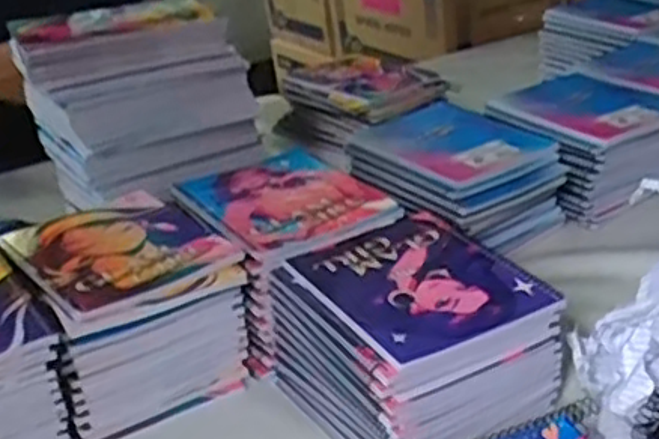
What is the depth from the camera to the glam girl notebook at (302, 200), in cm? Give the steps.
Edge pixels: (172, 190), (402, 213)
Physical span across the view ≈ 22.5 cm
Span in the image = √((402 - 172)² + (213 - 190)²) = 231 px
Focal length ≈ 850 px
Depth = focal length · physical span / span in the image = 850 · 22.5 / 231 = 82.8 cm
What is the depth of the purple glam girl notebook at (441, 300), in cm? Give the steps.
Edge pixels: (286, 262), (562, 309)
Physical span across the view ≈ 22.6 cm
Span in the image = √((562 - 286)² + (309 - 262)²) = 280 px
Depth = focal length · physical span / span in the image = 850 · 22.6 / 280 = 68.6 cm
